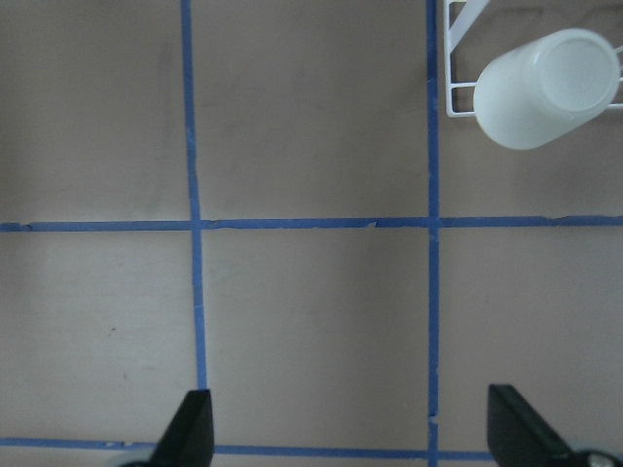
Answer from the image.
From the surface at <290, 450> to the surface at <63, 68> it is forty-six centimetres.
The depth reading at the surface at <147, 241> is forty-seven centimetres.
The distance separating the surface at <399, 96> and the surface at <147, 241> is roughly twenty-nine centimetres.
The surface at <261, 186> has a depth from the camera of forty-five centimetres.
